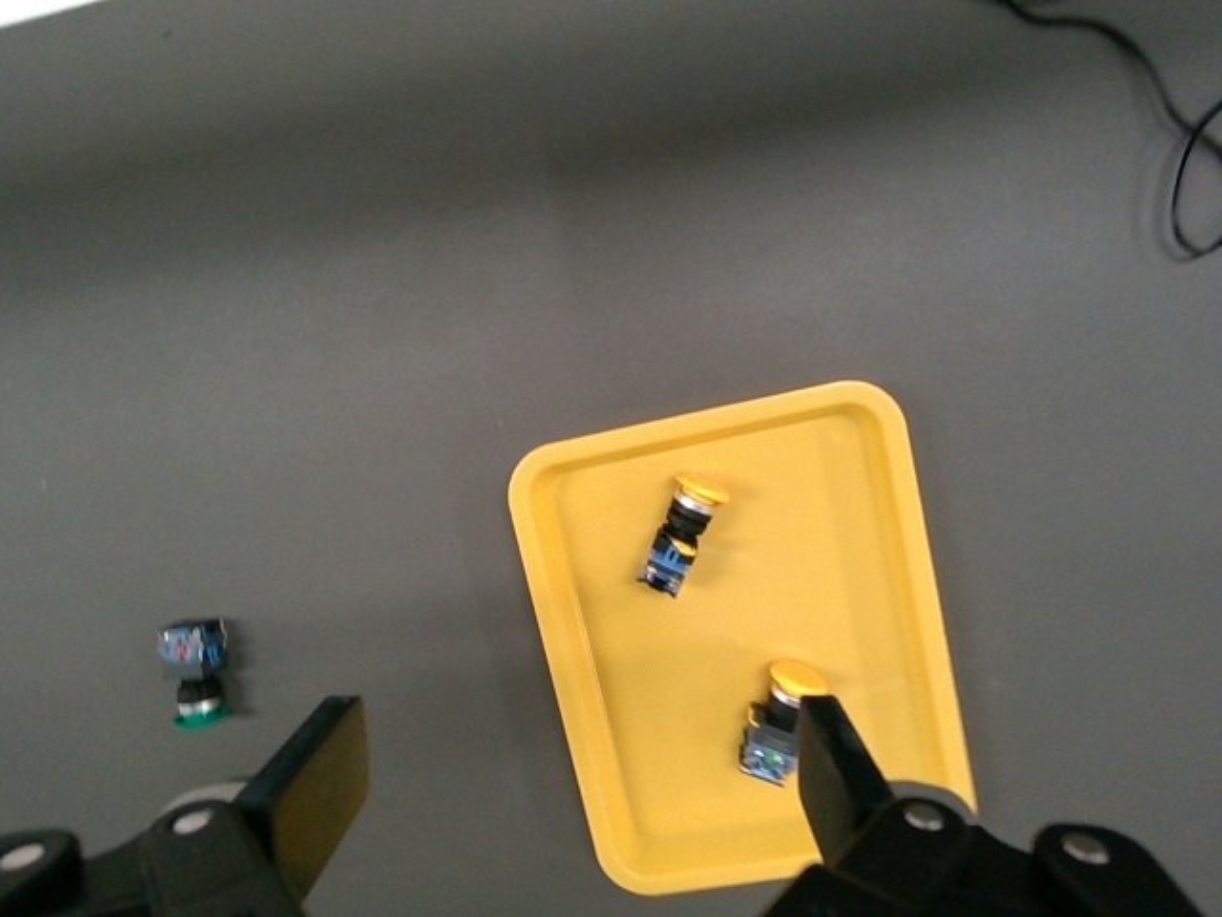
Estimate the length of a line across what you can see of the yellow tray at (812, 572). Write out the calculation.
True size: about 26.4 cm
Opposite edges: (554, 685), (937, 602)
Apparent size = sqrt((937 - 554)^2 + (685 - 602)^2) = 392 px
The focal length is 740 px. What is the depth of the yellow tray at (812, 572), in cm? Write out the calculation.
Distance = focal length * true size / apparent size = 740 * 26.4 / 392 = 49.8 cm
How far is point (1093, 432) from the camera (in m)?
0.48
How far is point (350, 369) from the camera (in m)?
0.54
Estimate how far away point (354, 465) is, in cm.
54.6
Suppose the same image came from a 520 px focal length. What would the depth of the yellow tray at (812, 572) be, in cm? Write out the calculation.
Distance = focal length * true size / apparent size = 520 * 26.4 / 392 = 35.0 cm
